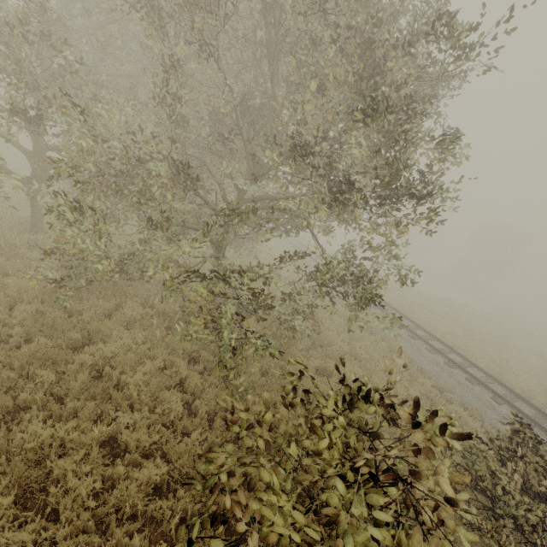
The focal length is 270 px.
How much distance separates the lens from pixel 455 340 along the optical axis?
16391 mm

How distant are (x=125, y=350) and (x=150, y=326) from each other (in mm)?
1555

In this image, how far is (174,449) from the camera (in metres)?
4.94

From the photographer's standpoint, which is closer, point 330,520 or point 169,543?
point 330,520

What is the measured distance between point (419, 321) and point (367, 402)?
17480 millimetres

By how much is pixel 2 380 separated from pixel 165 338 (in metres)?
3.14

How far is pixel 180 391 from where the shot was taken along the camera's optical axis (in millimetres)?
6676

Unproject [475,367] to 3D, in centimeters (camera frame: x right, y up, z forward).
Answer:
(953, -445, 1289)

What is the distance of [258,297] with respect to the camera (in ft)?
17.6

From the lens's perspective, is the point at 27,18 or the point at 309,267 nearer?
the point at 27,18

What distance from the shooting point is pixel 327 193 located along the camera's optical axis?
5281mm

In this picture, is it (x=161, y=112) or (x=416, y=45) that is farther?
(x=161, y=112)

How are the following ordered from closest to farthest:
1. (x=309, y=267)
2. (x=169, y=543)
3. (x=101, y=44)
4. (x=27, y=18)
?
1. (x=169, y=543)
2. (x=27, y=18)
3. (x=101, y=44)
4. (x=309, y=267)

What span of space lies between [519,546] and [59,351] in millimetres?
10639

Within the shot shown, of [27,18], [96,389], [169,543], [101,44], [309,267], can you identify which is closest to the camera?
[169,543]

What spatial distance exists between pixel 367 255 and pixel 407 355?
3411 centimetres

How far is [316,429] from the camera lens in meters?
2.41

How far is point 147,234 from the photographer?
6074mm

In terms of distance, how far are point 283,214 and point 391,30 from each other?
5327mm

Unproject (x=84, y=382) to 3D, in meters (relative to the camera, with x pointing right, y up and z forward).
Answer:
(-3.92, -2.26, 5.66)

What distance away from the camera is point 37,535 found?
11.8 ft

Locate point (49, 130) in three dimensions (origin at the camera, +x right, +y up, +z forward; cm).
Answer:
(-1853, 1183, 2259)
